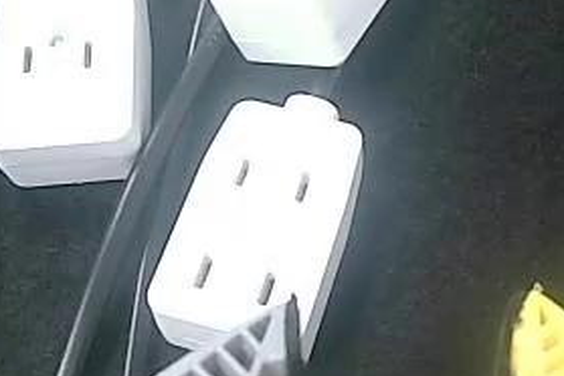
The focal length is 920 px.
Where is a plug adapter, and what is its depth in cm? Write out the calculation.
Position in the image: (261, 227)
Edges: (187, 202), (343, 252)
Span in pixels = sqrt((343 - 187)**2 + (252 - 202)**2) = 164 px
Actual span ~ 3.0 cm
Depth = focal length * actual span / span in pixels = 920 * 3.0 / 164 = 16.8 cm
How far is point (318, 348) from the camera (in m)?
0.181
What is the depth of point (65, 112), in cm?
17.9
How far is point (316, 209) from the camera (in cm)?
16.9
